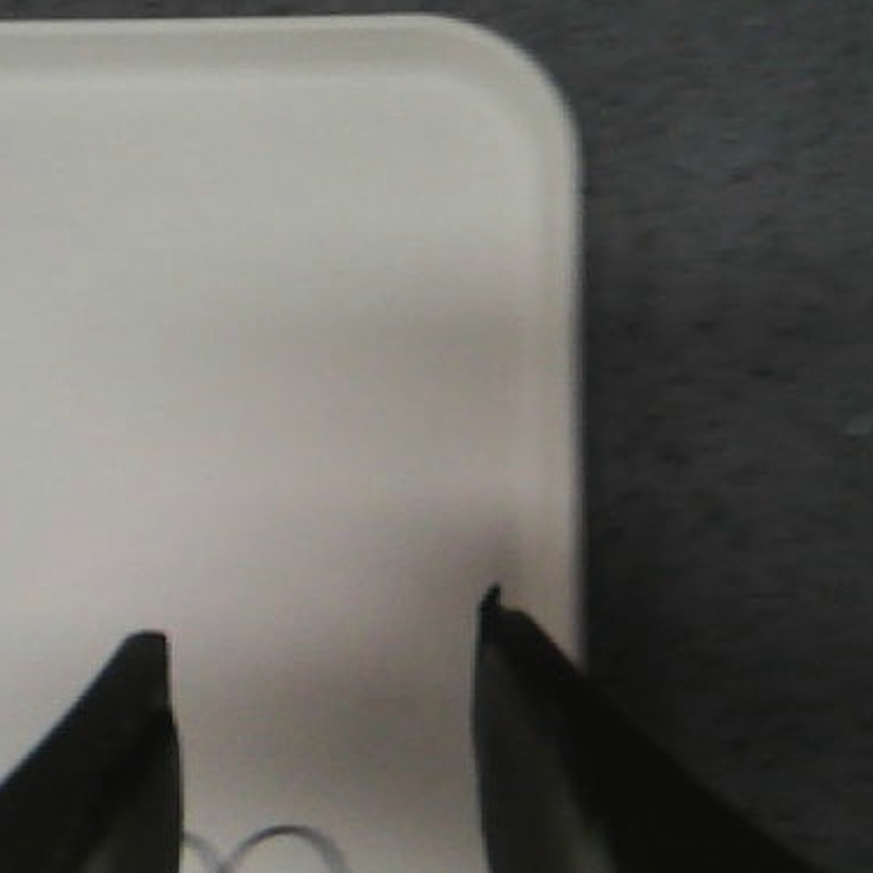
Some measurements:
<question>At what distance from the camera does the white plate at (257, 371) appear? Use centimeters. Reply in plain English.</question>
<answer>I'd estimate 23.1 centimeters.</answer>
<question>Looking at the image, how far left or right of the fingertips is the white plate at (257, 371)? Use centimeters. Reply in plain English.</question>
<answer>Maybe 1.3 centimeters left.</answer>
